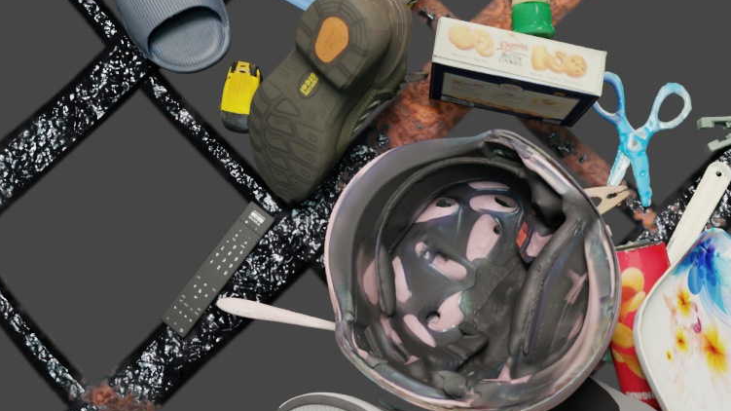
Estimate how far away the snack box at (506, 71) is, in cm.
80.8
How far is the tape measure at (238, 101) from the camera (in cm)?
86.3
